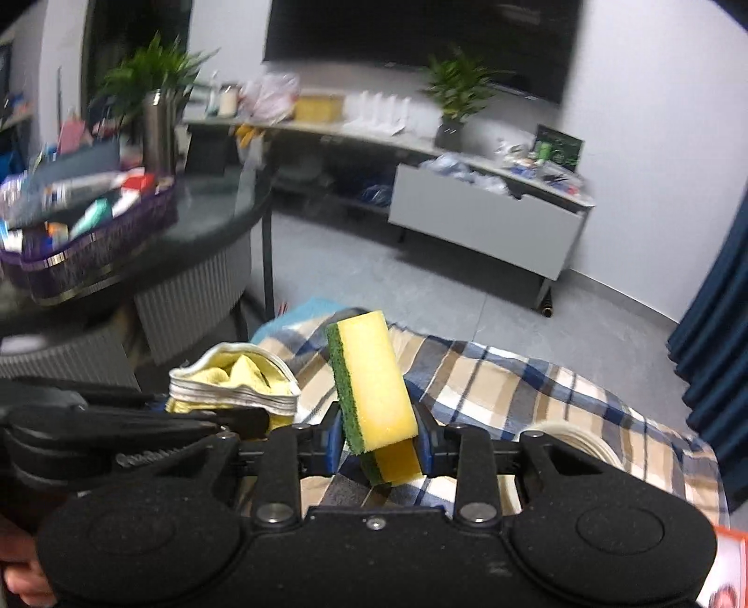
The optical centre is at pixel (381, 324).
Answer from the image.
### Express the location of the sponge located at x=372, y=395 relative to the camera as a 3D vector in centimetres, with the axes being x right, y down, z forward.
-0.1, 2.6, 12.6

